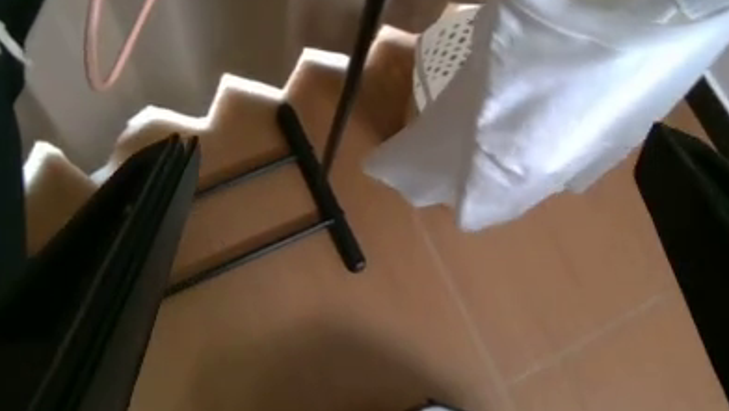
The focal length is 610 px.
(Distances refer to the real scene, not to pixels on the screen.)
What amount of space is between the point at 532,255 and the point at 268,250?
1.920 ft

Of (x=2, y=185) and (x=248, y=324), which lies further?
(x=248, y=324)

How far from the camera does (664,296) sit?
1404 mm

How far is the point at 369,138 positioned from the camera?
4.583 ft

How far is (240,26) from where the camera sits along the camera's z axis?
3.710 ft

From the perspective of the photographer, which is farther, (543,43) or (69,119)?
(69,119)

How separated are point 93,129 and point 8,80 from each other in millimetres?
652

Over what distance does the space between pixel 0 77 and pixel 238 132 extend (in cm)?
86.4

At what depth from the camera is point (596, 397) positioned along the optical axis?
1307mm

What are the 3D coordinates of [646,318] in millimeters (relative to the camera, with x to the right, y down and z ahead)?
(634, 254, 1380)

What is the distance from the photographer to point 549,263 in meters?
1.380

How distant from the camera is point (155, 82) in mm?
1175

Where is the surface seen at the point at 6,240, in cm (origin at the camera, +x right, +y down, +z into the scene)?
(-29.9, 2.9, 51.4)

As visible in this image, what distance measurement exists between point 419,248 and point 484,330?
220 mm

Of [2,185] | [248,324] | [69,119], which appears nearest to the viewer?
[2,185]

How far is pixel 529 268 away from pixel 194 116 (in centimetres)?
80.4

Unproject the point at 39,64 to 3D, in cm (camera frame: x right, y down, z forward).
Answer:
(-44.9, -19.6, 83.7)

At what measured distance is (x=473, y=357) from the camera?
50.60 inches

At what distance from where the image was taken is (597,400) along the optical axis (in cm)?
130.4

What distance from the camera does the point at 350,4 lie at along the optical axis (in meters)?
1.225

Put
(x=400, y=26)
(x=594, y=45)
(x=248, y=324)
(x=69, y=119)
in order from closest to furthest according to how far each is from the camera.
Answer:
1. (x=594, y=45)
2. (x=69, y=119)
3. (x=248, y=324)
4. (x=400, y=26)

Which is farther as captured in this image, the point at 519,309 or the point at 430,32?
the point at 519,309

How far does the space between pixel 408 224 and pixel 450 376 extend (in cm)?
33.1
